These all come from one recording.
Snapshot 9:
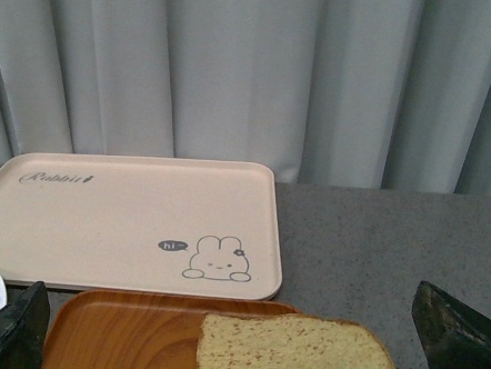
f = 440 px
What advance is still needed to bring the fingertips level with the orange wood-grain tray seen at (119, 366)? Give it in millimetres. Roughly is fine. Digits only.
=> 162
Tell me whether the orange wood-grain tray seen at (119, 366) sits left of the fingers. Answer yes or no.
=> yes
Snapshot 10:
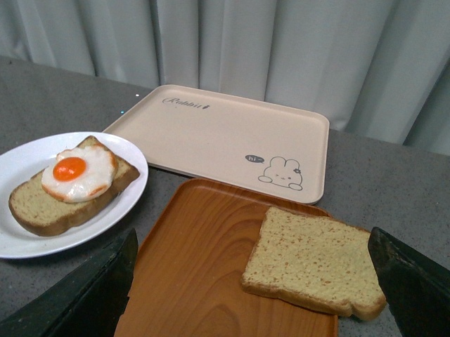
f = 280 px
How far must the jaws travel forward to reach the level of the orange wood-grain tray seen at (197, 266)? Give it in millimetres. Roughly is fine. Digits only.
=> 147
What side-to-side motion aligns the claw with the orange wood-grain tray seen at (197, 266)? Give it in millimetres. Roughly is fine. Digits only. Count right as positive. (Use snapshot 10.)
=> -41
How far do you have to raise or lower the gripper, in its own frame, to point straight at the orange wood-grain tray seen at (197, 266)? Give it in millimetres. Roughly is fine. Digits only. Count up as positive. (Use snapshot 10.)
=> -184
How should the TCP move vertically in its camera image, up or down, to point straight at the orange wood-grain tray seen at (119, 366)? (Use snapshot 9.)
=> down
